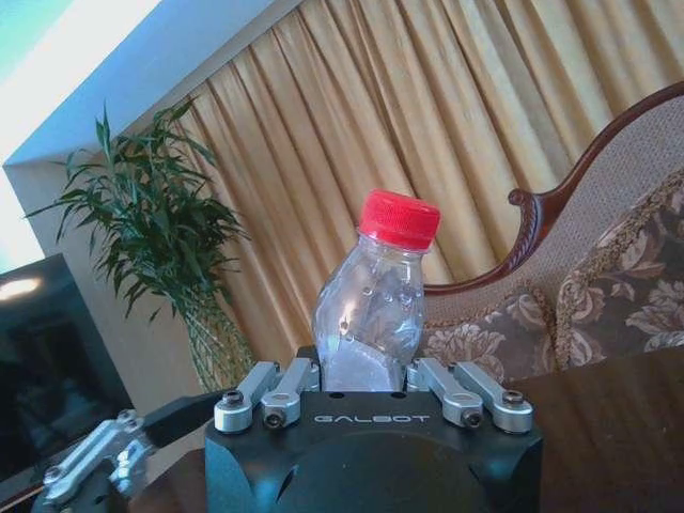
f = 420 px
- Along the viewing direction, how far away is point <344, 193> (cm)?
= 241
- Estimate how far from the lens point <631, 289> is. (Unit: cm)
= 118
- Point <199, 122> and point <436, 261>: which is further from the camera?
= point <199, 122>
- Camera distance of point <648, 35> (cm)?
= 174
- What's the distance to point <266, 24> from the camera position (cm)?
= 231
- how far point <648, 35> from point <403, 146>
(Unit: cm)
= 112
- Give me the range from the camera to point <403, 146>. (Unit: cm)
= 222
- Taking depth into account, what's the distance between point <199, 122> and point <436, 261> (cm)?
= 176
